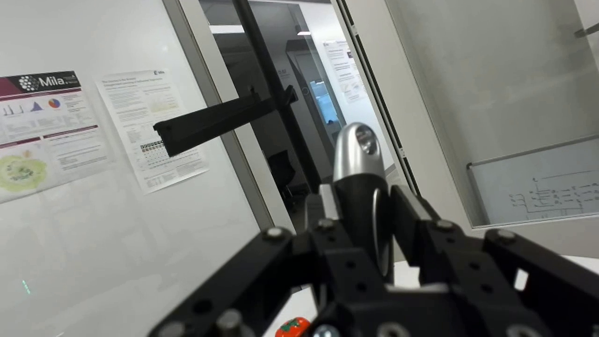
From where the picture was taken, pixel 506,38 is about 1.387 metres away.
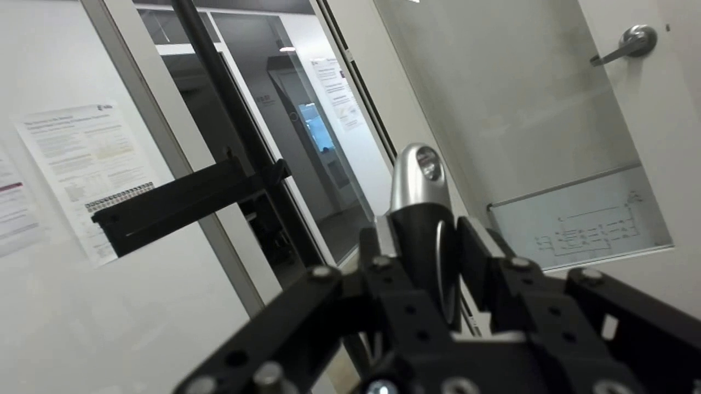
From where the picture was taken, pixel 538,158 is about 1.548 metres away.
